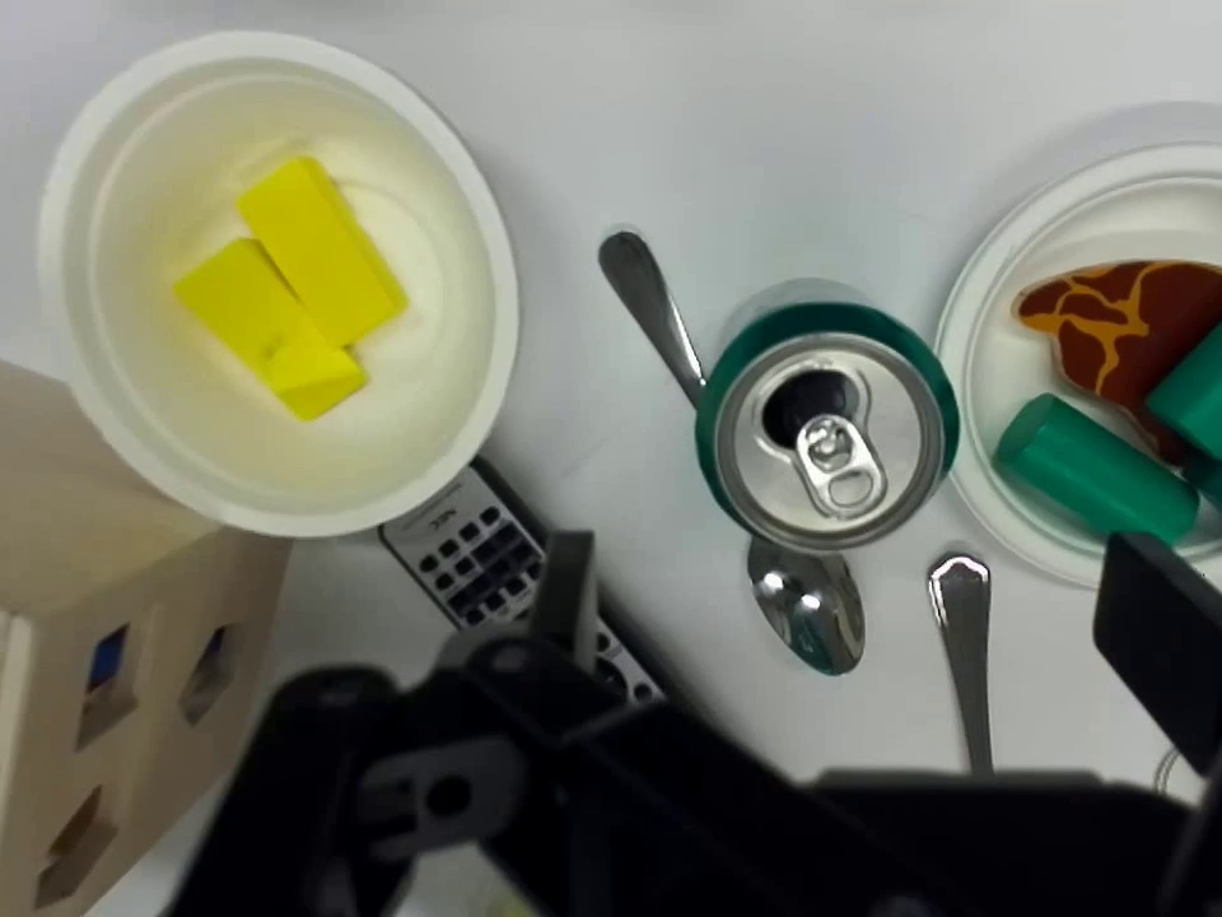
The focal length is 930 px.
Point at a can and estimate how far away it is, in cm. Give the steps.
Pixel: (829, 437)
Endpoints: (759, 535), (891, 318)
Size in pixels = √((891 − 759)² + (535 − 318)²) = 254 px
True size ≈ 6.8 cm
Distance = focal length × true size / size in pixels = 930 × 6.8 / 254 = 24.9 cm
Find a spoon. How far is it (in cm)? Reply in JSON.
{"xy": [959, 577], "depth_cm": 33.9}
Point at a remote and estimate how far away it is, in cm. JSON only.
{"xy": [466, 543], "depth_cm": 34.1}
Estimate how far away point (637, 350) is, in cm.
33.5
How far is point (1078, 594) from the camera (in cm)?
34.0
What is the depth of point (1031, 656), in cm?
34.7
